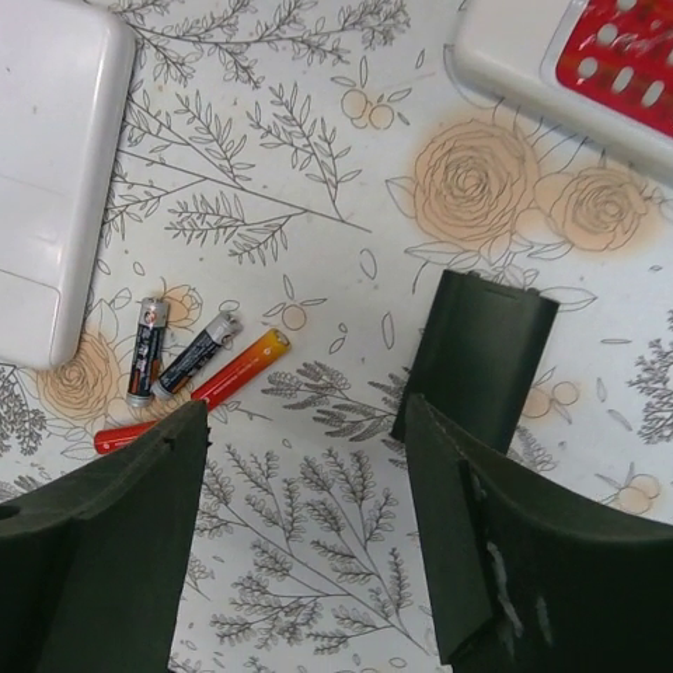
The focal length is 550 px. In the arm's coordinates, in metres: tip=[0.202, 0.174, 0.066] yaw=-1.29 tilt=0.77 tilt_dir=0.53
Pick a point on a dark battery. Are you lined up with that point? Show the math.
Dark battery: pixel (153, 309)
Spot straight below the gripper: (343, 375)
Offset right in the image ≈ -0.071 m
Offset up in the image ≈ 0.024 m
Image right, in the arm's axes = (cos(yaw), sin(yaw)) = (cos(-1.29), sin(-1.29)) = (0.277, -0.961)
Image up, in the arm's axes = (-sin(yaw), cos(yaw)) = (0.961, 0.277)
Move = offset right · image right + offset up · image up = -0.071 · (0.277, -0.961) + 0.024 · (0.961, 0.277) = (0.003, 0.075) m
Target = tip + move = (0.202, 0.174) + (0.003, 0.075) = (0.205, 0.249) m
Distance to move = √(0.003² + 0.075²) = 0.075 m
Lined up (within 0.02 m)? 0.075 ≥ 0.02, so no
